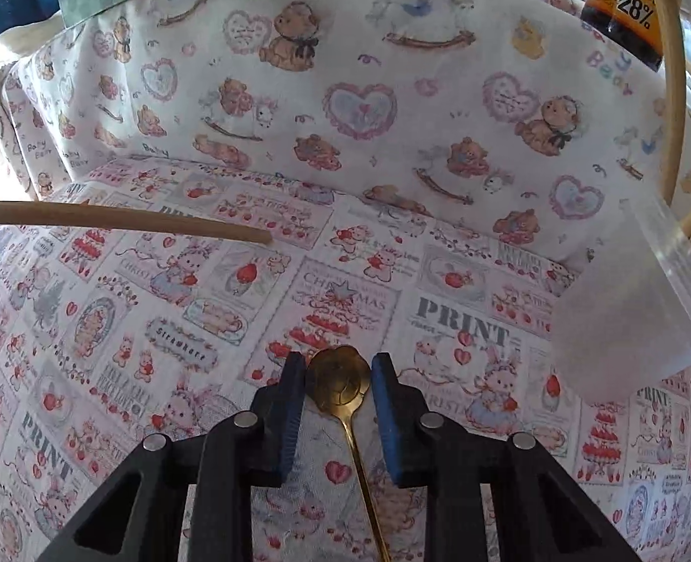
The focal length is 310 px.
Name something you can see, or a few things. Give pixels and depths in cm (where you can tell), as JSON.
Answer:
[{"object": "gold spoon", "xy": [341, 388], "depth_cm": 12.2}, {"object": "printed tablecloth", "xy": [89, 346], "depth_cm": 12.1}, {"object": "translucent cup", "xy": [638, 316]}]

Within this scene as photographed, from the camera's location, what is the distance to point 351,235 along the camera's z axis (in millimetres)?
175

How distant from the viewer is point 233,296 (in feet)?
0.484

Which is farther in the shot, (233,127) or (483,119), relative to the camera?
(233,127)

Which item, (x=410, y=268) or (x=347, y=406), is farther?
(x=410, y=268)

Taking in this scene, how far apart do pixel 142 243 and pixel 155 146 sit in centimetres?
9.2

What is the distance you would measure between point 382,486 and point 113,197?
0.262 m

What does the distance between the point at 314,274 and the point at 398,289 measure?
4.5cm

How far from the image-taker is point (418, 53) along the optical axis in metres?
0.107

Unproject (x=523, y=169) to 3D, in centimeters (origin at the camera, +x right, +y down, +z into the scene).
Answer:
(9.6, -6.0, 13.7)

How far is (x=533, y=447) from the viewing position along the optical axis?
61 mm

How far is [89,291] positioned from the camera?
0.139m

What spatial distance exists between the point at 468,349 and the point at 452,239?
0.071 meters

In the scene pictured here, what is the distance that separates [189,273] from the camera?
0.152 metres

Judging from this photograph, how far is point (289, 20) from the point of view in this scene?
0.341 ft

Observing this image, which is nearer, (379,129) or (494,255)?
(379,129)

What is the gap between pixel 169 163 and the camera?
0.206 meters

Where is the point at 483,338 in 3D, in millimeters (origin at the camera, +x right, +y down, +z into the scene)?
(71, 30, 145)
